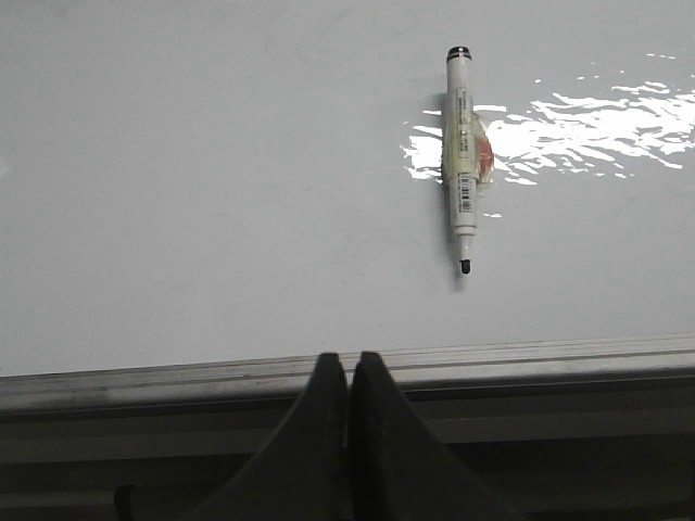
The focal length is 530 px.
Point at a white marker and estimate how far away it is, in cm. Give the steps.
Location: (459, 154)
Edge pixels: (452, 49), (468, 271)
Size in pixels = sqrt((468 - 452)^2 + (271 - 49)^2) = 223 px
Real size: about 13.7 cm
Depth = focal length * real size / size in pixels = 530 * 13.7 / 223 = 32.6 cm
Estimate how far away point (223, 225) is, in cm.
33.4
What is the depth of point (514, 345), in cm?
29.7
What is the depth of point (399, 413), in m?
0.09
